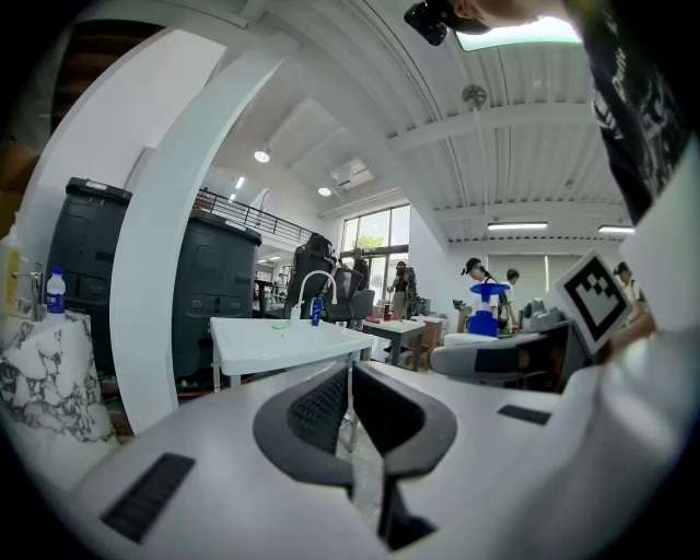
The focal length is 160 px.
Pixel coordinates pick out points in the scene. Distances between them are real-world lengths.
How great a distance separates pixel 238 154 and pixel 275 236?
3354 millimetres

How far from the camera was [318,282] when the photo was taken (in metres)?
1.45

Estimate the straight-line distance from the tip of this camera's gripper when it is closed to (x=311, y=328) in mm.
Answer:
902

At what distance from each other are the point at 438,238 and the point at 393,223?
2.46 m

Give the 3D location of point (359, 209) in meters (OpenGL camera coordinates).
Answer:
(0.431, 2.911, -6.523)

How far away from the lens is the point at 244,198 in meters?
5.25

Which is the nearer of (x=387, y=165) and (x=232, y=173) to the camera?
(x=387, y=165)

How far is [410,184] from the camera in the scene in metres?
2.17

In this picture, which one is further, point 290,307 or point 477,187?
point 477,187

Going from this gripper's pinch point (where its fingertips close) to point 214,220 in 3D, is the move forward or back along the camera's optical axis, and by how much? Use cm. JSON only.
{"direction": "forward", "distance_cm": 58.4}

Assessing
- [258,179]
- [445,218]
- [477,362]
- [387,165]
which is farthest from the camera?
[258,179]

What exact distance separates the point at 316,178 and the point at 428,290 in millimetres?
5814

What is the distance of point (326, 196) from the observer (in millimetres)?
7101

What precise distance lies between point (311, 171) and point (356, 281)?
18.114ft

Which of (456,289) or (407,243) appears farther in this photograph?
(407,243)

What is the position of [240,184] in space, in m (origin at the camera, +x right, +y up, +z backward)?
(-3.960, 3.476, -4.879)

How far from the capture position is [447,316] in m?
4.28

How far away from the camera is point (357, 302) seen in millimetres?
2123

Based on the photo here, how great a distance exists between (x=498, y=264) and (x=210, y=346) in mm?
5798

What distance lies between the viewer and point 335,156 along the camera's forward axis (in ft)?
15.23

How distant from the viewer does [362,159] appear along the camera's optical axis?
4481mm

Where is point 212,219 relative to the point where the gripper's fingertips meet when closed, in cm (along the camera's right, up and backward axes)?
(-71.2, 36.6, -57.4)

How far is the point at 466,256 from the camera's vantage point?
4149 millimetres

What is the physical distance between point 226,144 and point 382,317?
22.324 feet

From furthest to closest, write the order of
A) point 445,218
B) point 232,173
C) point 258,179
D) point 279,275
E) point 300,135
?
point 279,275 > point 258,179 > point 232,173 > point 300,135 > point 445,218

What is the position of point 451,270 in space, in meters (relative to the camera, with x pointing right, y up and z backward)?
(2.996, 0.258, -4.382)

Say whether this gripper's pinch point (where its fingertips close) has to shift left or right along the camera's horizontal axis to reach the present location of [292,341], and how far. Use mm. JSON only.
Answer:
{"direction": "left", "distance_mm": 237}
